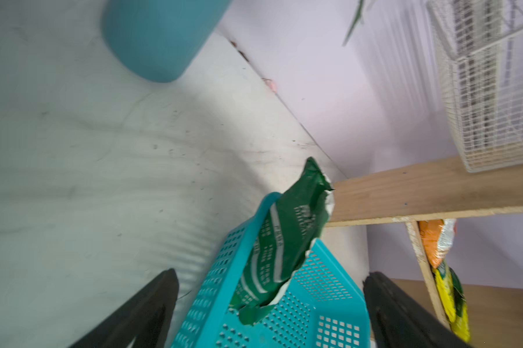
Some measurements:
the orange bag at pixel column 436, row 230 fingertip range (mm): 426
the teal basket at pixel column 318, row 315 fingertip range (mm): 411
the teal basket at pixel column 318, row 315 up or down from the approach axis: down
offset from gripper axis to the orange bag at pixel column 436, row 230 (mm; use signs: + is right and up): (314, -177)
